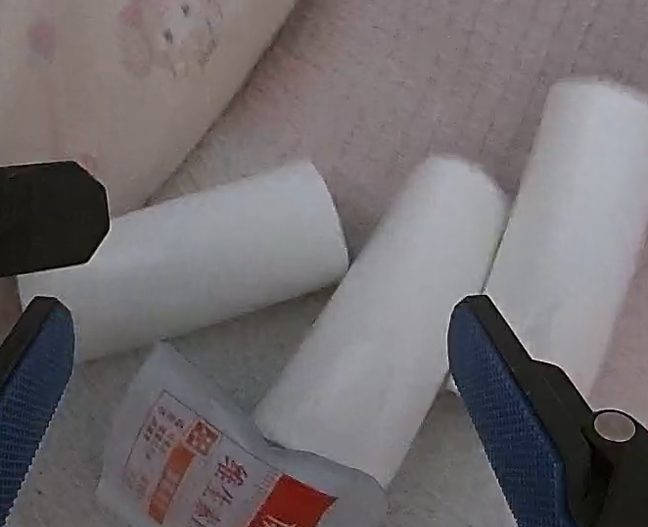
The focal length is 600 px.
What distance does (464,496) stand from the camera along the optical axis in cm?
21.6

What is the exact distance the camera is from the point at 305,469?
0.593 ft

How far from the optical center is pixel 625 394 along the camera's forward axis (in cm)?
22.1

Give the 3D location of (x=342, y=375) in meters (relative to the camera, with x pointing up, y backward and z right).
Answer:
(-0.035, -0.186, 0.006)

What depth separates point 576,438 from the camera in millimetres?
84

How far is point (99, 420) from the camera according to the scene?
0.716 ft

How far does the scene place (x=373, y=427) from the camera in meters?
0.184

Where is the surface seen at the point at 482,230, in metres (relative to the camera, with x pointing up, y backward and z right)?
(0.010, -0.199, 0.054)

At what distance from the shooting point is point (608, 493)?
73 millimetres

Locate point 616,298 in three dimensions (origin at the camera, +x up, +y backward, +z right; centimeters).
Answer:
(-1.6, -18.6, 9.8)

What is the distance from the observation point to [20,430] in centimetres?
8.6

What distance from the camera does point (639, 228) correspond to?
18.8 cm
